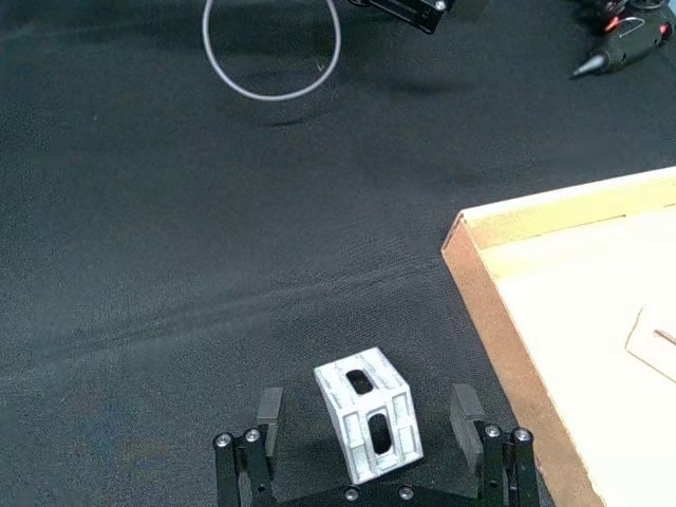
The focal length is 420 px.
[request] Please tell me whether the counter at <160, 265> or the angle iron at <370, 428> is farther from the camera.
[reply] The counter.
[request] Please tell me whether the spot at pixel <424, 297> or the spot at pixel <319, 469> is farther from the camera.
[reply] The spot at pixel <424, 297>.
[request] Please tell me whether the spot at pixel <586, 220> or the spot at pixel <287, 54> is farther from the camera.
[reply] The spot at pixel <287, 54>.
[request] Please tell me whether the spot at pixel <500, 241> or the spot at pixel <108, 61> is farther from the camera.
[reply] The spot at pixel <108, 61>.
